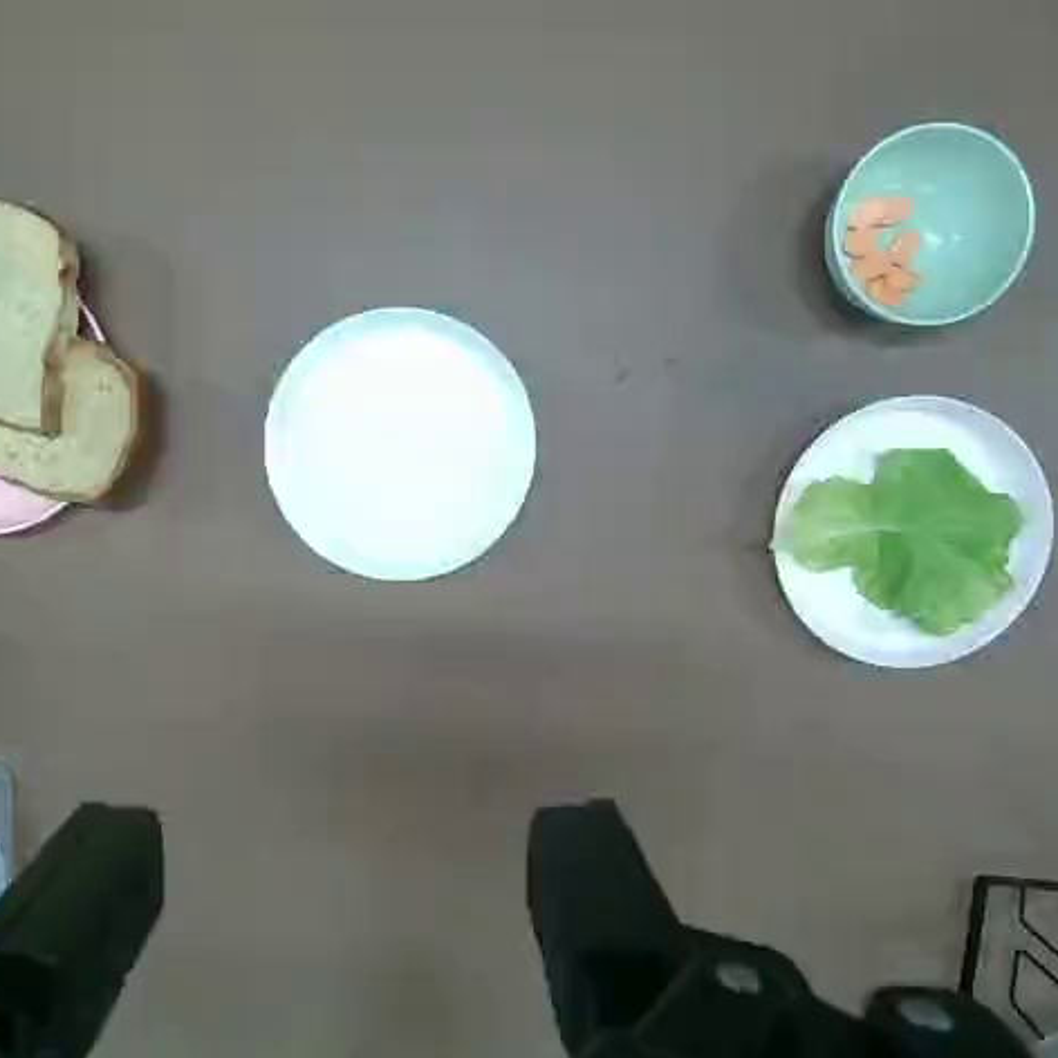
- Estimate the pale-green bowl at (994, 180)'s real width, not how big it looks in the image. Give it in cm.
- 12.6 cm
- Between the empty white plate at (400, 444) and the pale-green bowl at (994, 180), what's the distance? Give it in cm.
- 41.2 cm
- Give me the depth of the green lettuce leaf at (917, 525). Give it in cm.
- 58.2 cm
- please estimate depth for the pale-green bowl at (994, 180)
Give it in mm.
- 541 mm
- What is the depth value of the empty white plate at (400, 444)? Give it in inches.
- 23.6 in
